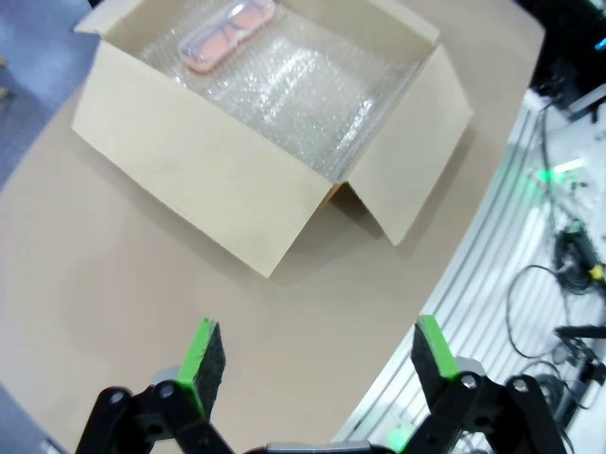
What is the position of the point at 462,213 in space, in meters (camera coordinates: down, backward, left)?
(-0.027, -0.452, -0.227)

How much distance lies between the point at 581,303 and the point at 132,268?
92.8 cm

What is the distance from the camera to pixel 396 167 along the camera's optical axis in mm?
360

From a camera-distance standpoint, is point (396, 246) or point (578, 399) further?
point (578, 399)

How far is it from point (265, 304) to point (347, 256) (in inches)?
4.58

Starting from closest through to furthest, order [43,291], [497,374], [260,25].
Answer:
[43,291] < [260,25] < [497,374]

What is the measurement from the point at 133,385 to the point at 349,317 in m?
0.29

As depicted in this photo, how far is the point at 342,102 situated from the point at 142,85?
0.26m

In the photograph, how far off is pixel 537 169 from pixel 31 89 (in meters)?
2.19

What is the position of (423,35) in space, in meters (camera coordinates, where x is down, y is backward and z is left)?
(-0.262, -0.385, -0.161)

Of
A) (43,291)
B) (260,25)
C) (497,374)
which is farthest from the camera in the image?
(497,374)

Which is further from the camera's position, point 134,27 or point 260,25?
point 260,25

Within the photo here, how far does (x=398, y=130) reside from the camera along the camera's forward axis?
0.35 m

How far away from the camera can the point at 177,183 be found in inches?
14.36

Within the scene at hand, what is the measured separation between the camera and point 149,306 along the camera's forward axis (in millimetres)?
383

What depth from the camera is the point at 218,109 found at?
1.074 ft

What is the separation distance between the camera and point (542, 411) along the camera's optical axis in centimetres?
7.4

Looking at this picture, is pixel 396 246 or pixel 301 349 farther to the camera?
pixel 396 246

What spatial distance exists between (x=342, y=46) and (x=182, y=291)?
414 millimetres

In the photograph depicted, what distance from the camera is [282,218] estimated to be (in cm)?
35.0

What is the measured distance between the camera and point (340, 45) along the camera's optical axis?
46.6 centimetres

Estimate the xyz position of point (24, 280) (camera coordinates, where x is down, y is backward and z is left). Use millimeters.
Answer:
(67, -362, 387)

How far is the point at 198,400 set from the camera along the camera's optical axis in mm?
96
